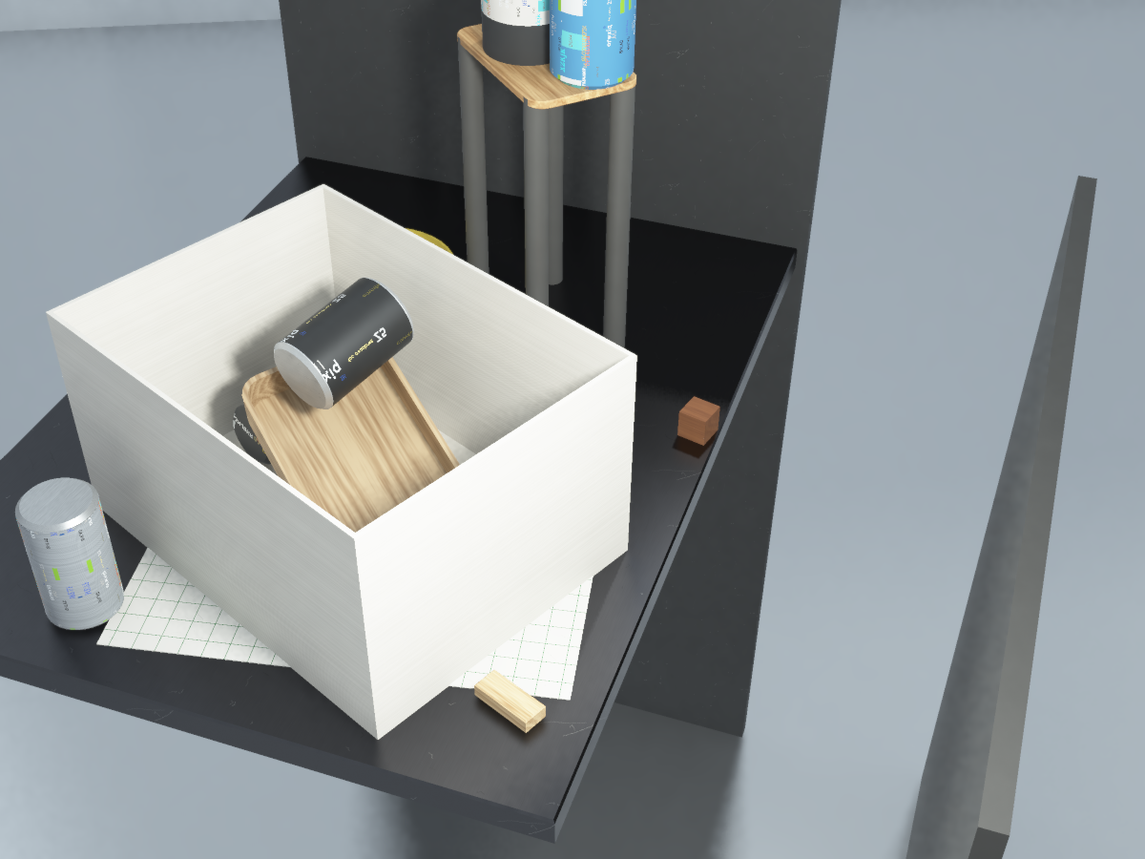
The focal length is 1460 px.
What is the depth value of the block seen at (510, 701)?

Roughly 1.17 metres.

Report the depth value at the cube seen at (698, 420).

Roughly 1.43 metres.

Between the block seen at (510, 701) and the can seen at (343, 343), what's the distance?

Roughly 0.35 metres.

Can you tell how far the can seen at (343, 343) is from the camera?

Roughly 1.28 metres.

From the camera's viewpoint, is pixel (49, 354) closer in than pixel (391, 263)? (Y/N)

N.

